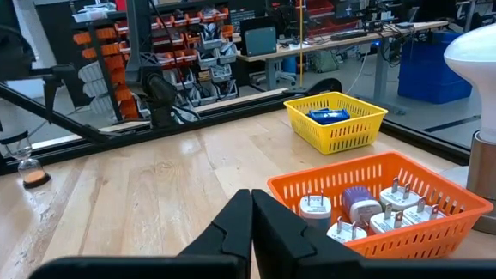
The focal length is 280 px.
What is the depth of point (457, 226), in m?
0.221
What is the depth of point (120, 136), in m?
0.606
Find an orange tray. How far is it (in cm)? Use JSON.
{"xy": [430, 239], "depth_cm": 22.4}
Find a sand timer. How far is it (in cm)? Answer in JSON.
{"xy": [16, 142], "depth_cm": 48.0}
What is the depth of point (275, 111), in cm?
67.1
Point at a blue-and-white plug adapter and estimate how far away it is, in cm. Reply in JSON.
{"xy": [420, 214], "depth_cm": 24.5}
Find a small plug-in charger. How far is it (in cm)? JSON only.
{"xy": [397, 195], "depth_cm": 27.4}
